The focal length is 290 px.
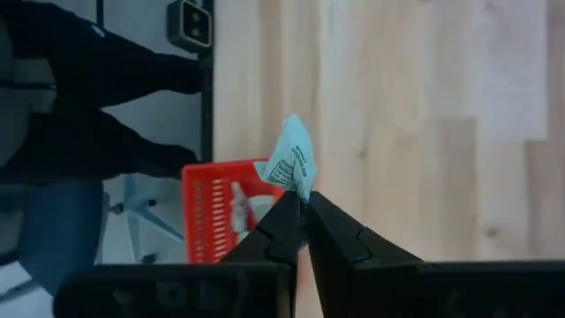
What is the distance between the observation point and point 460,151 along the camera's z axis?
235 mm

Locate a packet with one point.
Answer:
(292, 164)

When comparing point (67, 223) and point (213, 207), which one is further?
point (67, 223)

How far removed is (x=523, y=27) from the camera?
217 millimetres

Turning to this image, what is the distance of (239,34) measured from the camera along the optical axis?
1.123 ft

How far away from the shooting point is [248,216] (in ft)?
1.054

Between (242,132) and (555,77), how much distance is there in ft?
0.920

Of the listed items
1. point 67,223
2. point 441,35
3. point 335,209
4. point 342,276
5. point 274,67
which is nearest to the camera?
point 342,276

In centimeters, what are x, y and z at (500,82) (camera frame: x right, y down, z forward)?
(17.3, -5.8, 22.3)

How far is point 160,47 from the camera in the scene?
1.632 m

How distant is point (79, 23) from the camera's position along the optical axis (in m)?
0.746

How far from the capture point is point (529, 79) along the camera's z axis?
0.704 feet

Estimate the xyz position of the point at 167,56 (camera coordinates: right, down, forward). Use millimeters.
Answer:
(-414, -368, 1043)

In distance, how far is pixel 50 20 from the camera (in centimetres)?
67.9

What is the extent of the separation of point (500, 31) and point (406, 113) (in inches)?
3.58

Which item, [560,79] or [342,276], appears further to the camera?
[560,79]

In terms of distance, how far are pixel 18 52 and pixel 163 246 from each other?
1157mm

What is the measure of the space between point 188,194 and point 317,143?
145 mm
